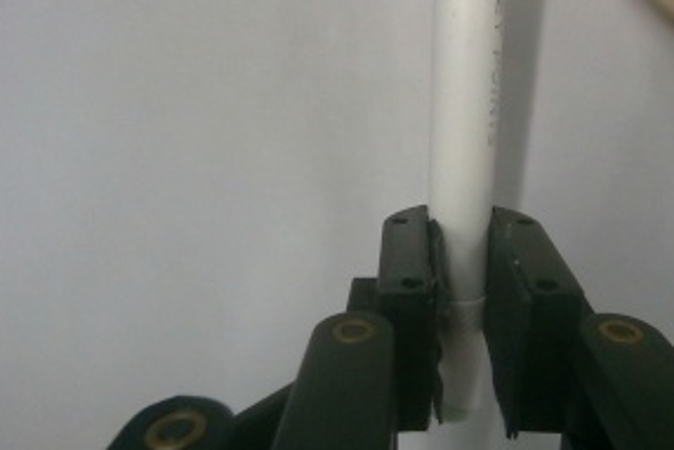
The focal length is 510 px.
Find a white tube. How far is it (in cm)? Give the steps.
Position in the image: (472, 180)
Opposite edges: (430, 179), (491, 181)
Size in the image = √((491 - 430)² + (181 - 179)²) = 61 px
Real size ≈ 1.0 cm
Depth = focal length × real size / size in the image = 510 × 1.0 / 61 = 8.4 cm
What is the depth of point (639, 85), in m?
0.15
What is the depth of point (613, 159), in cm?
14.9
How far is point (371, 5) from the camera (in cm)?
15.1
